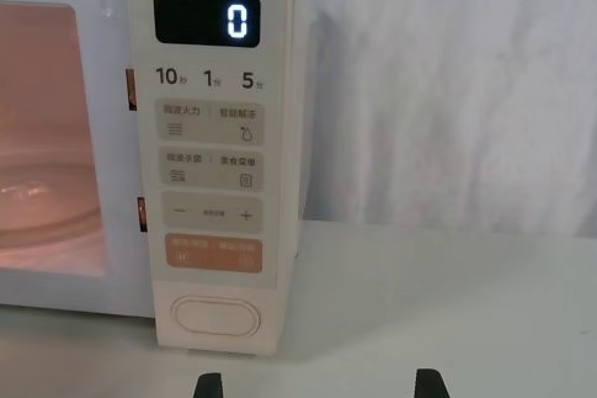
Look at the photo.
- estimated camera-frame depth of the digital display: 23.5 centimeters
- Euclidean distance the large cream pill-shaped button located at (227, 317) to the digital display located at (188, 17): 17.5 centimeters
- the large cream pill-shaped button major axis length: 5.8 centimeters
